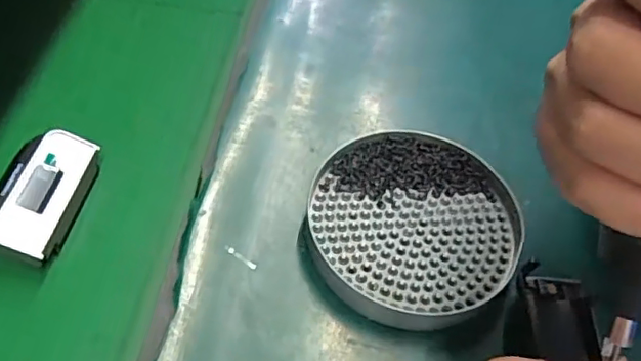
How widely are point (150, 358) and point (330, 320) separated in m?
0.088

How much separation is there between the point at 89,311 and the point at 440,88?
10.31 inches

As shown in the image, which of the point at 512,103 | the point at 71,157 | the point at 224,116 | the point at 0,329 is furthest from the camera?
the point at 512,103

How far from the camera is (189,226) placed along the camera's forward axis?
0.322 m

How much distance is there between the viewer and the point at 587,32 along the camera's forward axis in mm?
187

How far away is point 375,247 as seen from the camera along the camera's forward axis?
318mm

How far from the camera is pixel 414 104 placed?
0.401m

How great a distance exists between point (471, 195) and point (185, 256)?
0.532 feet

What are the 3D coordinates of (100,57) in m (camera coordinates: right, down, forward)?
(-0.149, -0.083, 0.407)

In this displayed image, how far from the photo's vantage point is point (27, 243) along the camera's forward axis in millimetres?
300

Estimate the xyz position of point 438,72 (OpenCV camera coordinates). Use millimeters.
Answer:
(83, -76, 423)

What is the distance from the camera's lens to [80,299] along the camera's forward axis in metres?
0.306

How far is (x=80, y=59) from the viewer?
1.331 feet

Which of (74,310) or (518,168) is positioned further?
(518,168)

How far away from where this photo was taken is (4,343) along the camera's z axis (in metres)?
0.291

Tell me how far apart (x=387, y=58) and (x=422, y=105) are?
0.045m

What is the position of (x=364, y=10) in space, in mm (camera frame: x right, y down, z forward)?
(33, -127, 450)

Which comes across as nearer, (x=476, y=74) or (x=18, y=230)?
(x=18, y=230)

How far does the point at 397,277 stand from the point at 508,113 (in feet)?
0.524

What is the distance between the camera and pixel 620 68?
178 mm

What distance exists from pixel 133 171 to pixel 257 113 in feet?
0.271

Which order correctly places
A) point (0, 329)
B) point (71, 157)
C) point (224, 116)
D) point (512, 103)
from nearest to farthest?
point (0, 329) < point (71, 157) < point (224, 116) < point (512, 103)

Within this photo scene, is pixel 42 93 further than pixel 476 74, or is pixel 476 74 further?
pixel 476 74
